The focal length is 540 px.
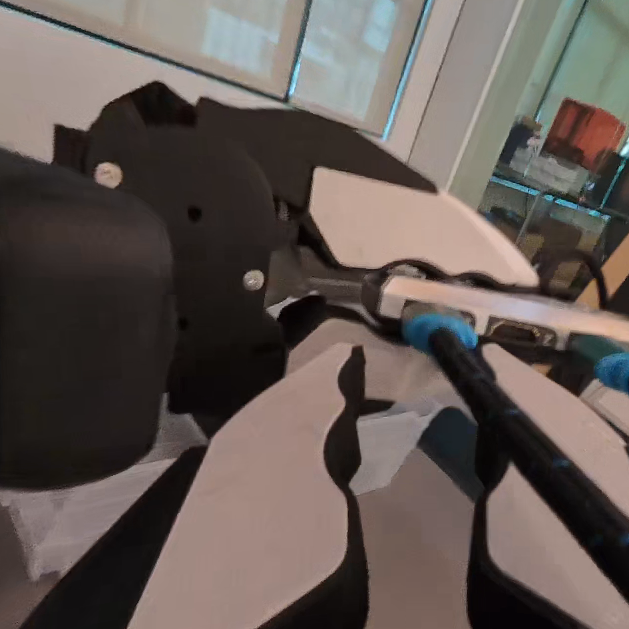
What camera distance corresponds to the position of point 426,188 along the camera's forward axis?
0.169 metres

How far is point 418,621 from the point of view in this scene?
361 millimetres

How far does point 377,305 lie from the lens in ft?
0.556

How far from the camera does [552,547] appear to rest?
0.217ft

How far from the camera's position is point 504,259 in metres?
0.178

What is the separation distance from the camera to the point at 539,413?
3.66 inches

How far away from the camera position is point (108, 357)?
0.080 metres
